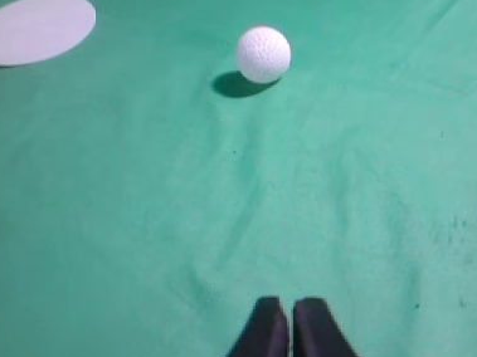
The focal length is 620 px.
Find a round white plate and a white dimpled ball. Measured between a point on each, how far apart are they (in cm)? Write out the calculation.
Round white plate: pixel (39, 27), depth ≈ 61.1 cm
White dimpled ball: pixel (263, 48), depth ≈ 43.8 cm
Difference in the image plane ≈ 23.3 cm
Depth difference = 61.1 − 43.8 = 17.3 cm
Total distance = √(difference in the image plane² + depth difference²) = √(23.3² + 17.3²) = 29.0 cm
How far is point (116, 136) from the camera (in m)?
0.447
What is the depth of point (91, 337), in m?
0.310
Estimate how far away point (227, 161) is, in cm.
39.9
